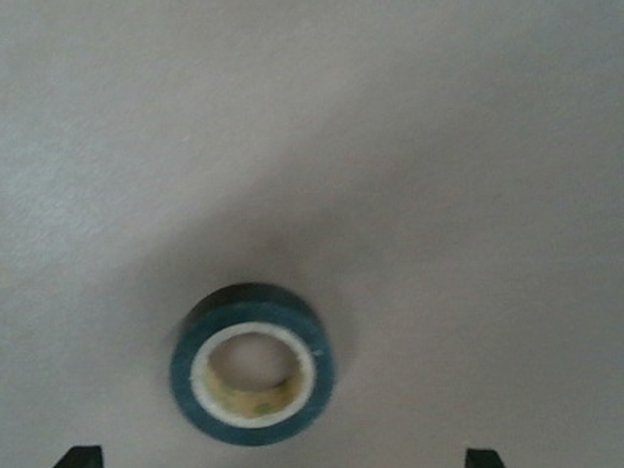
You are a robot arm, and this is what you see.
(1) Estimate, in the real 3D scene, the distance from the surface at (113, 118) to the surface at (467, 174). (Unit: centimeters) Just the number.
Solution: 11.5
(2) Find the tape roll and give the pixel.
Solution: (252, 386)
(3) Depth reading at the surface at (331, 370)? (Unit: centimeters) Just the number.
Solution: 20.1
